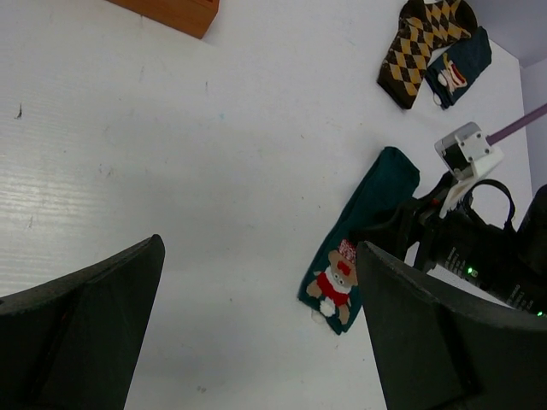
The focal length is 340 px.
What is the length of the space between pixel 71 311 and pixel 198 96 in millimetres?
299

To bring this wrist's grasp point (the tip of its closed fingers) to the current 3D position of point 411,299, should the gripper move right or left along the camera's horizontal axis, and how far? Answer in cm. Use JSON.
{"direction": "right", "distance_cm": 4.4}

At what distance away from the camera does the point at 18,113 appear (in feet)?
0.87

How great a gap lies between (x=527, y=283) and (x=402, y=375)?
246 mm

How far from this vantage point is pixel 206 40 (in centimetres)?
35.8

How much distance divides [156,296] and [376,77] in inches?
16.67

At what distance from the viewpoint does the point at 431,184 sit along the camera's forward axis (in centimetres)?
52.8

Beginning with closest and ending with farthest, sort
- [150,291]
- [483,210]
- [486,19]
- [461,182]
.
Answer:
[150,291]
[461,182]
[483,210]
[486,19]

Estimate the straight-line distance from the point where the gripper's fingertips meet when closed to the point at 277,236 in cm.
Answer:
22.3

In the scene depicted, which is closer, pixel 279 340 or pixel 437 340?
pixel 437 340

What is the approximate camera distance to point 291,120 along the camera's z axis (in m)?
0.40

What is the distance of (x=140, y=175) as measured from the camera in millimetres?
306

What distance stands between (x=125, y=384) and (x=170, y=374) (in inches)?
8.18

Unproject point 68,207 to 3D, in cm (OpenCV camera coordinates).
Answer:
(-16.8, 0.1, 27.4)

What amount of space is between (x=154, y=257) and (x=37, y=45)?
0.842 feet

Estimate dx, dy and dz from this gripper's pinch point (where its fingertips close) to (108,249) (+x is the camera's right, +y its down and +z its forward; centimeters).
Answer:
(-13.5, 1.9, 13.5)

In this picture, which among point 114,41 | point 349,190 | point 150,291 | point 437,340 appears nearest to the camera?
point 437,340

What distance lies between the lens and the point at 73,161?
280mm

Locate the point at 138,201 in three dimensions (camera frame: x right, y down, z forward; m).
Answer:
(-0.121, -0.006, 0.303)

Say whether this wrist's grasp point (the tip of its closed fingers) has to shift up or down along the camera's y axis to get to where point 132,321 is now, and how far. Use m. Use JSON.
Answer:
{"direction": "down", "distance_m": 0.023}

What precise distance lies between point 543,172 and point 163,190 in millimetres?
807

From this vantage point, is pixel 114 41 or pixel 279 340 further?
pixel 279 340

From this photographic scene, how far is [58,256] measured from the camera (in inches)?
10.47

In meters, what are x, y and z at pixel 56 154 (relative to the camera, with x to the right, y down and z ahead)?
(-0.178, -0.044, 0.274)

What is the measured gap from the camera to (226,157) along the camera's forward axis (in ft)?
1.16

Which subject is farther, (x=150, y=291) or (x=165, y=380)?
(x=165, y=380)

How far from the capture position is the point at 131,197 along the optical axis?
30.0 cm
